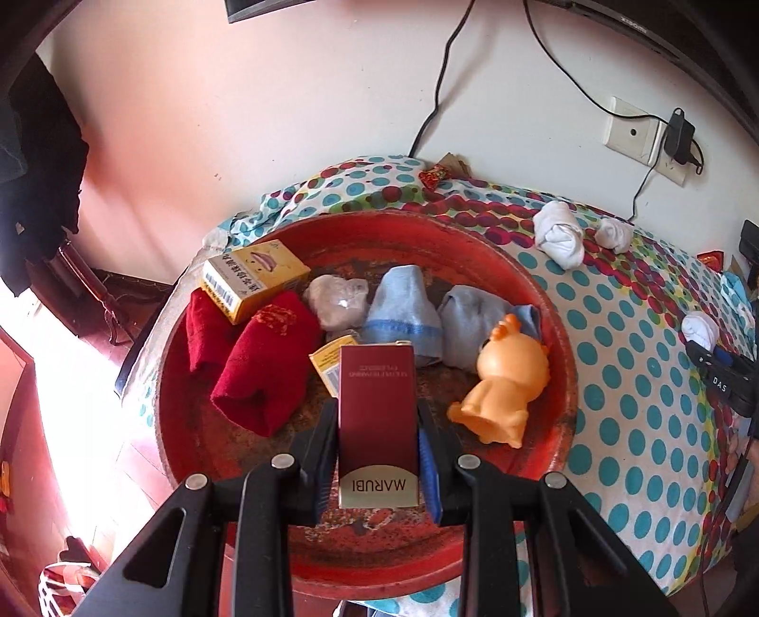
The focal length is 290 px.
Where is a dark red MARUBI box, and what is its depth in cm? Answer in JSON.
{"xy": [376, 418], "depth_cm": 9.7}
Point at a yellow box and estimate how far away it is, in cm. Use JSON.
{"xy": [253, 280], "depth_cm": 20.6}
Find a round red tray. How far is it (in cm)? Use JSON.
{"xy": [379, 559], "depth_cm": 13.7}
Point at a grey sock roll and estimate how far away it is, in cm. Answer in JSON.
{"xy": [337, 301], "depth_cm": 21.2}
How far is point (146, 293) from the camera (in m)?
1.12
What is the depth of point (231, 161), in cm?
48.2
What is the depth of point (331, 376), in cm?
16.3
